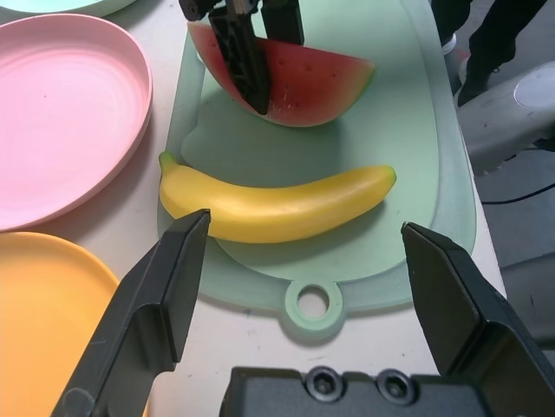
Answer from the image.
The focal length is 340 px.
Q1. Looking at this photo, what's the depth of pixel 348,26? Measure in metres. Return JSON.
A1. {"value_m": 0.282}

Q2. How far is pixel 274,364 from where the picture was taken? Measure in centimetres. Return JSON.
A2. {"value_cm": 19.0}

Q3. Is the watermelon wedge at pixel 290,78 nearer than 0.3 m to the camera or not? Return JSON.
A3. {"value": true}

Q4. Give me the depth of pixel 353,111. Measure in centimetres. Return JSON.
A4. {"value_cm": 24.4}

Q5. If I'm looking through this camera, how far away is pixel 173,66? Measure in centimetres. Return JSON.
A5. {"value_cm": 27.9}

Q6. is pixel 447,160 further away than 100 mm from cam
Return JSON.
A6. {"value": true}

